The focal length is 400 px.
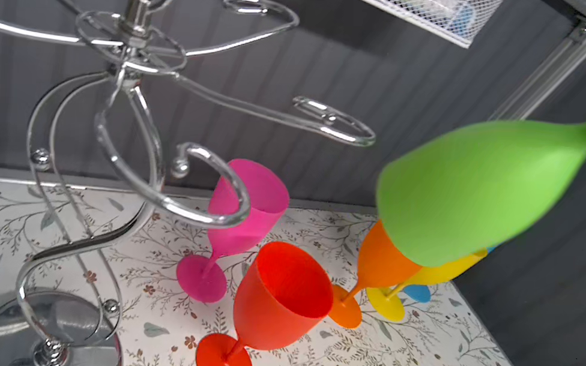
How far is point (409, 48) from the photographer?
70.6 cm

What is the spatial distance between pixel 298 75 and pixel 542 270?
22.73 inches

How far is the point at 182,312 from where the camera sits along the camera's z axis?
48.2cm

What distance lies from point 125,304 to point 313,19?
0.430 meters

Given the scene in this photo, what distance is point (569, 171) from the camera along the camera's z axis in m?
0.274

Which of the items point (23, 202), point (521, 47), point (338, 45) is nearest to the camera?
point (23, 202)

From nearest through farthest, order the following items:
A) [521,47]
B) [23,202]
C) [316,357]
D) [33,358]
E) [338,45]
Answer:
1. [33,358]
2. [23,202]
3. [316,357]
4. [338,45]
5. [521,47]

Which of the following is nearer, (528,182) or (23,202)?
(528,182)

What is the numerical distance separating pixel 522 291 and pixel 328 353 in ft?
1.582

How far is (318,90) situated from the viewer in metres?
0.679

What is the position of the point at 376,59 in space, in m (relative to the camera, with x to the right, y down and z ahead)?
(0.118, -0.173, 0.691)

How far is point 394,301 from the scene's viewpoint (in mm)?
725

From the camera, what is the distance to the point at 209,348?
0.462 m

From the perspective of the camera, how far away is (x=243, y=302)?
0.381m

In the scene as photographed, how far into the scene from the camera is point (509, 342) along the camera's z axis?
2.831 feet

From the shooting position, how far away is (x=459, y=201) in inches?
11.16

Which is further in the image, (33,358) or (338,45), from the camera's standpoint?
(338,45)

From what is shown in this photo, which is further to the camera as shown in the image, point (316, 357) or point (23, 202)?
point (316, 357)

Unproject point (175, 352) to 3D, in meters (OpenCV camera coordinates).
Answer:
(-0.138, 0.186, 0.438)

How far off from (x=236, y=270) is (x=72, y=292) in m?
0.237

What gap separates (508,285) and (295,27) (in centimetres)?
64.0

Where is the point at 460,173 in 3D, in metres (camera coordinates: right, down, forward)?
(0.100, -0.003, 0.284)

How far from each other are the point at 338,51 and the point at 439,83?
23.3 cm
